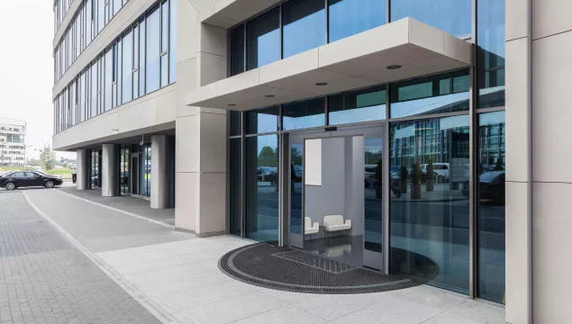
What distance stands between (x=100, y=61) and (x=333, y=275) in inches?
750

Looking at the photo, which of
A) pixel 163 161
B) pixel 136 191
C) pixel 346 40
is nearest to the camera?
pixel 346 40

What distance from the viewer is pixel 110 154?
2314 cm

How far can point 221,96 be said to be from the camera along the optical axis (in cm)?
798

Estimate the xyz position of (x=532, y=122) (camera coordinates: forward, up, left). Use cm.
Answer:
(445, 44, -279)

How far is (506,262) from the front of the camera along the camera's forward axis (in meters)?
4.55

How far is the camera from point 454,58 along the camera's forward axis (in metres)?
5.28

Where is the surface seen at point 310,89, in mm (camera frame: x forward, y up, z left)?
(7367, 1360, -456)

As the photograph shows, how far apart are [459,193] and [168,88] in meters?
9.95

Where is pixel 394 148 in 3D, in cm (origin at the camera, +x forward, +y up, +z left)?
(671, 24, -185)

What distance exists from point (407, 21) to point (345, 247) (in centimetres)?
585

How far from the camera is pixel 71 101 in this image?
27.1 m

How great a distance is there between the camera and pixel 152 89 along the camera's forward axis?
564 inches

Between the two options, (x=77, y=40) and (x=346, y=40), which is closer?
(x=346, y=40)

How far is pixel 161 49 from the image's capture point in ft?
45.4

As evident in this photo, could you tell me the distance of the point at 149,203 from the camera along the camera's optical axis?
62.2ft

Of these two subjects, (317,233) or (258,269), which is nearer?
(258,269)

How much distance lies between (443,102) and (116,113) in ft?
49.7

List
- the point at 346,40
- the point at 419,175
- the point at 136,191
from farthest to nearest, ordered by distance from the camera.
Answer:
the point at 136,191
the point at 419,175
the point at 346,40

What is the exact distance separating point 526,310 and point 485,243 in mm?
1299

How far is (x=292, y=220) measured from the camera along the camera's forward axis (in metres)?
9.06

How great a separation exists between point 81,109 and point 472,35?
78.9ft

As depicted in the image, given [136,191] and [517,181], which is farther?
[136,191]
